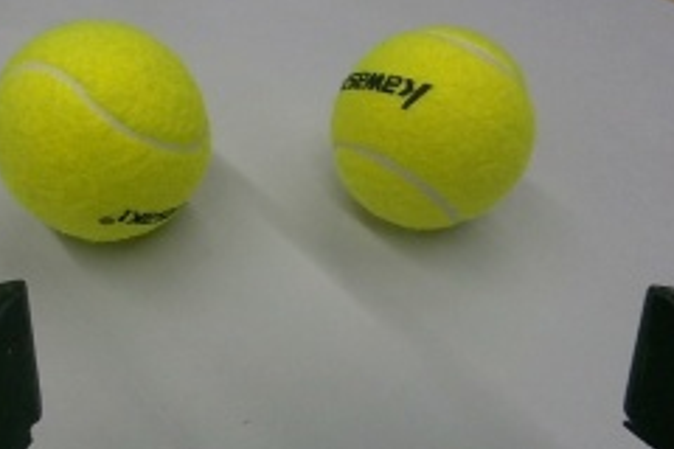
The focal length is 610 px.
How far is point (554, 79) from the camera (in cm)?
29.5
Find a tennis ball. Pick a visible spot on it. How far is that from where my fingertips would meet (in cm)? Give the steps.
Where the fingertips would meet: at (328, 301), depth ≈ 11.2 cm
Tennis ball: at (96, 124), depth ≈ 16.1 cm
Ahead = object depth - fingertip depth = 16.1 - 11.2 = 4.9 cm
Right of the fingertips ≈ -5.7 cm
Down from the fingertips ≈ -4.4 cm
Distance = √(ahead² + right² + down²) = √(4.9² + (-5.7)² + (-4.4)²) = 8.7 cm
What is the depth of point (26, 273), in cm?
19.6
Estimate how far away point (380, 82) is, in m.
0.18
